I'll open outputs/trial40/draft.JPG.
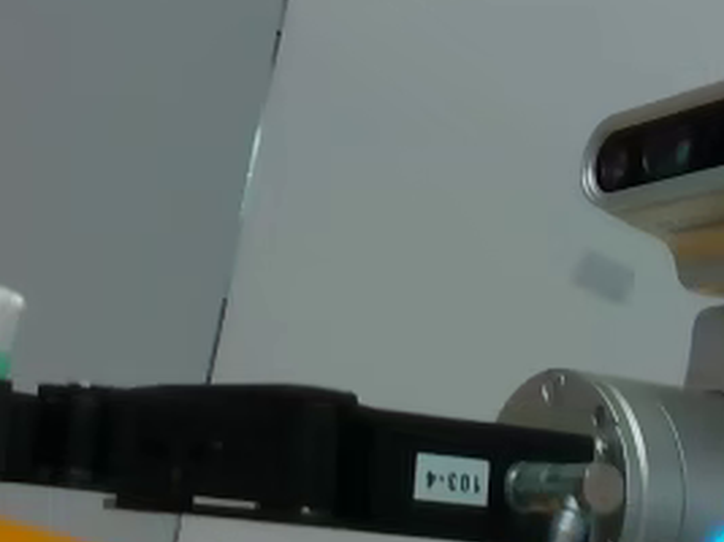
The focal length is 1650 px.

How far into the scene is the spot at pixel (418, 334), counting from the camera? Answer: 88.9cm
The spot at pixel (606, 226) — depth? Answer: 87.7cm
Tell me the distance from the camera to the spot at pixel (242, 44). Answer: 86.9cm
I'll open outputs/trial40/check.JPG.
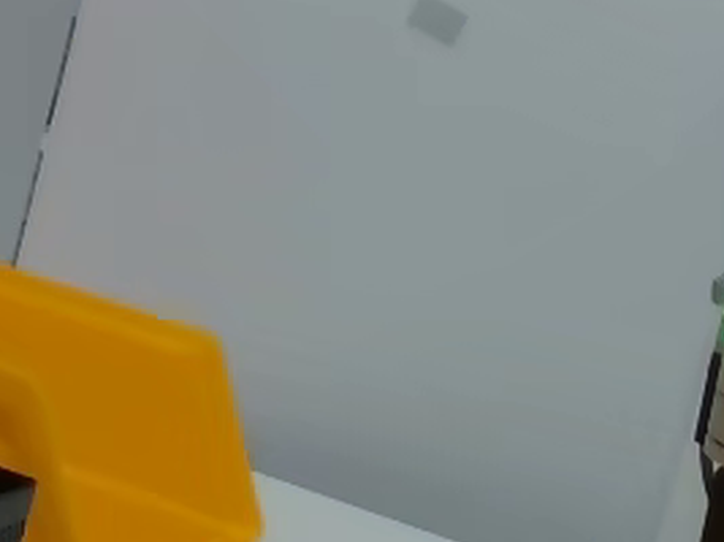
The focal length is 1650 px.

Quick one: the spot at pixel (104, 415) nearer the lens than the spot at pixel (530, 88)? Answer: yes
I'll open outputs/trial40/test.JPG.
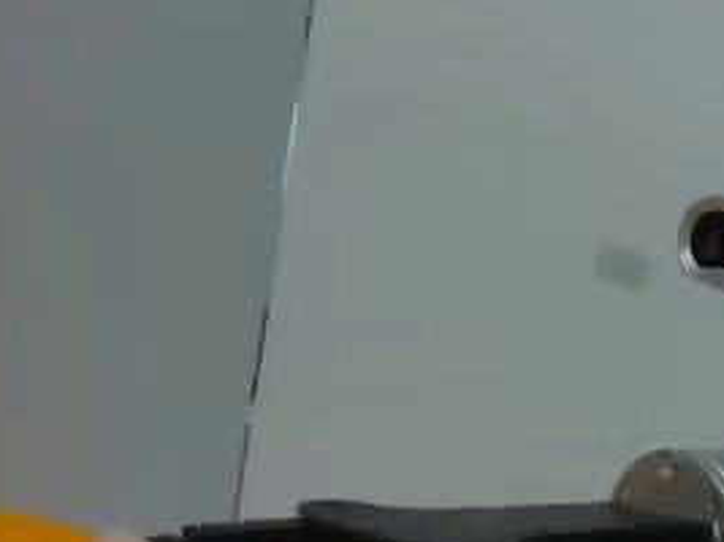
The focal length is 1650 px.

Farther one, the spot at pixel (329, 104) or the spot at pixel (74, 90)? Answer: the spot at pixel (329, 104)
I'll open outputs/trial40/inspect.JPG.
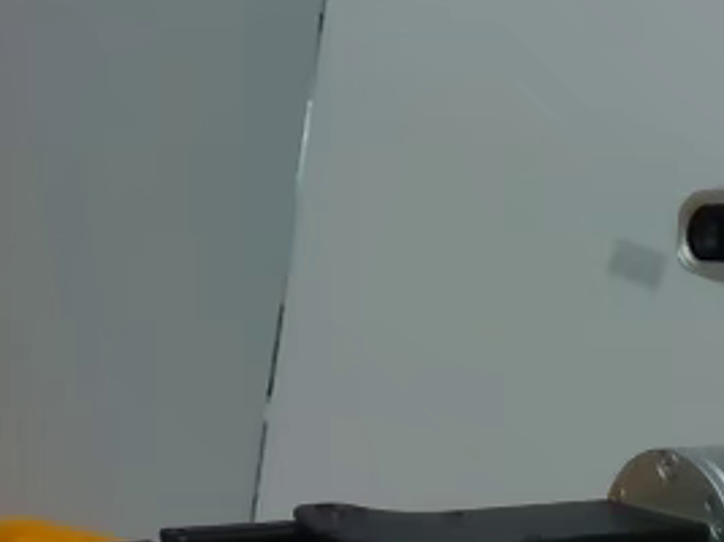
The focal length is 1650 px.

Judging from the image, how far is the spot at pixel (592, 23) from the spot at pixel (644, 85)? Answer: 4.6cm
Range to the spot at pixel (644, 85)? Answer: 93.0cm
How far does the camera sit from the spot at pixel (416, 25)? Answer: 95.1cm
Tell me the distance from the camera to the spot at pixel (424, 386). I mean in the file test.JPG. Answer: 94.6cm
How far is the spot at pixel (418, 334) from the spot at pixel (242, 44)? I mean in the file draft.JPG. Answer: 18.1cm
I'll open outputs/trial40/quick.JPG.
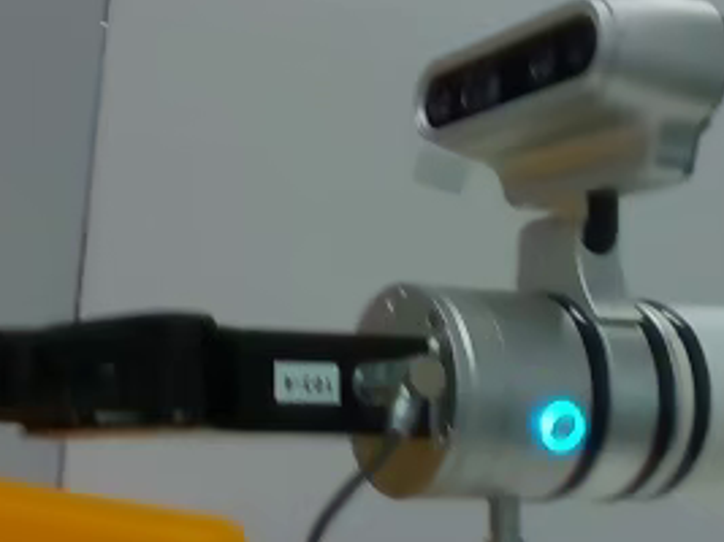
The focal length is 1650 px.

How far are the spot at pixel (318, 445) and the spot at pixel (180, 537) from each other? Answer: 38.6cm
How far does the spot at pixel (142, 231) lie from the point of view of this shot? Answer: 93.6cm
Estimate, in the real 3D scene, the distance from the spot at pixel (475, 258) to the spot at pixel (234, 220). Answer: 13.8cm
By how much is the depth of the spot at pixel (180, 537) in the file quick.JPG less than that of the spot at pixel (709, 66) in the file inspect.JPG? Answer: 37.5cm
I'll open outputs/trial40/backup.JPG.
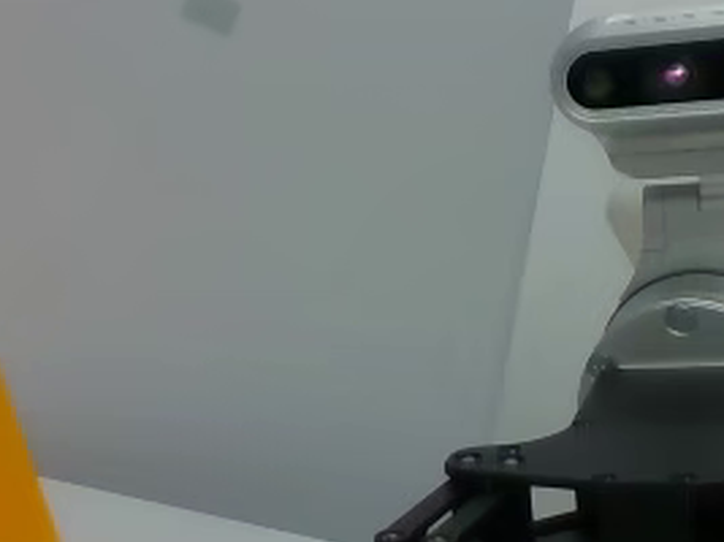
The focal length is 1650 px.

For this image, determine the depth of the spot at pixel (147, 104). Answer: 92.2cm
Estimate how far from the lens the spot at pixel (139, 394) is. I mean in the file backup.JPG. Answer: 94.2cm
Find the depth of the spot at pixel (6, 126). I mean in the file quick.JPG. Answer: 84.3cm
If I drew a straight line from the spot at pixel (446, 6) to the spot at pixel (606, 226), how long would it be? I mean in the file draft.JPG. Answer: 14.7cm
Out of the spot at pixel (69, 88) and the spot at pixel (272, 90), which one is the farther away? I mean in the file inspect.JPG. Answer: the spot at pixel (272, 90)
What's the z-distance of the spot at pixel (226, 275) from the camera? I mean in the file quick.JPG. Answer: 93.5cm
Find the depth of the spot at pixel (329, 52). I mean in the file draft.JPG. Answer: 90.2cm
